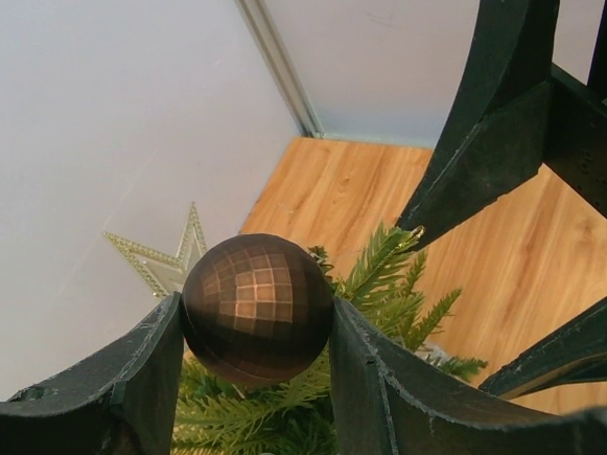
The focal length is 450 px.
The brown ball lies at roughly 13 cm from the camera.
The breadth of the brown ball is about 4 cm.
